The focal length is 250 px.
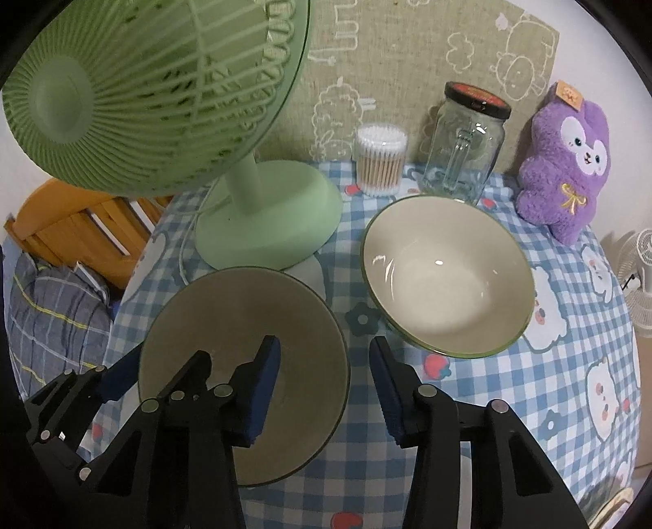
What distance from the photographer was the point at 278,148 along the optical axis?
0.304m

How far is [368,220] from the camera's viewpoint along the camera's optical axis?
253 mm

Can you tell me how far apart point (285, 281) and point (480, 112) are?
22.3cm

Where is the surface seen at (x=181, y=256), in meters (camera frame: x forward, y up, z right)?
(0.246, 0.025, -0.158)

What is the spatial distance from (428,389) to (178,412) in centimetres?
8.2

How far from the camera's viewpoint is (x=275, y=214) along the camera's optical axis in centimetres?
24.3

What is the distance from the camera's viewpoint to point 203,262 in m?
0.242

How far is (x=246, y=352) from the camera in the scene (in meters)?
0.161

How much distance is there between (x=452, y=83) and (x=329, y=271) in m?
0.237

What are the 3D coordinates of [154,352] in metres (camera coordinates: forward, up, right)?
(0.127, -0.046, -0.107)

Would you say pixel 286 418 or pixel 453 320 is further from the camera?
pixel 453 320

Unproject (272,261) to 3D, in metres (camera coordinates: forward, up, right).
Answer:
(0.226, 0.016, -0.047)

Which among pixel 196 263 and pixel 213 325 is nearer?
pixel 213 325

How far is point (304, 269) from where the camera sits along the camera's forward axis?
229mm

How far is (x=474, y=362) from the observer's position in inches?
6.76

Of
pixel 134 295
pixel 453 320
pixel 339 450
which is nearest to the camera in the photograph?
pixel 339 450

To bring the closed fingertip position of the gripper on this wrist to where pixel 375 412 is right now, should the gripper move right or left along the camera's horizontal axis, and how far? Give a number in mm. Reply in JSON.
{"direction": "right", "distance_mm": 36}

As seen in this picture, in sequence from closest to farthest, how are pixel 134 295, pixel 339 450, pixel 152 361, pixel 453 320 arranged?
pixel 152 361, pixel 339 450, pixel 453 320, pixel 134 295

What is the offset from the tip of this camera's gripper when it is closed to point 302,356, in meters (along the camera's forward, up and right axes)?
(0.017, -0.010, -0.014)

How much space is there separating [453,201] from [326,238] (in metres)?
0.124

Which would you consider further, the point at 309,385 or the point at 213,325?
the point at 213,325

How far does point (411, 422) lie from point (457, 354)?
6.7 centimetres

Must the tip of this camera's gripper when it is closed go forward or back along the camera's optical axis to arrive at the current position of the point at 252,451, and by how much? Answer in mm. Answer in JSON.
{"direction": "back", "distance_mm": 21}

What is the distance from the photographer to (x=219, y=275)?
0.492 ft

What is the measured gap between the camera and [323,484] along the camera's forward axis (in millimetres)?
134

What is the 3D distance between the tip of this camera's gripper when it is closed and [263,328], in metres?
0.052

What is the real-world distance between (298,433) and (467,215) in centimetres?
19.0
